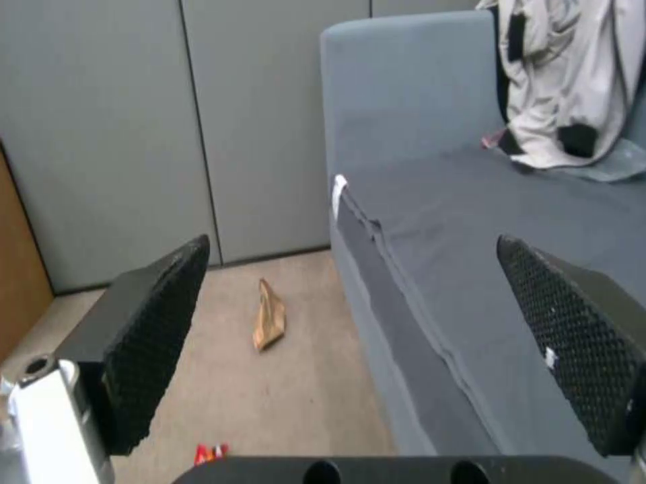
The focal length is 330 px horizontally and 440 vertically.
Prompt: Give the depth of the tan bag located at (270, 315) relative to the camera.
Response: 35.8 inches.

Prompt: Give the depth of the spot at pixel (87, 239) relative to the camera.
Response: 41.8 inches.

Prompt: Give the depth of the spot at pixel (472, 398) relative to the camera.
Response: 12.0 inches.

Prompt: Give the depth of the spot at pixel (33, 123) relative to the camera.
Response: 36.4 inches.

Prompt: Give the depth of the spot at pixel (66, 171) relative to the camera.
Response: 38.6 inches.

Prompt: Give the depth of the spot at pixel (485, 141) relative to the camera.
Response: 35.3 inches.

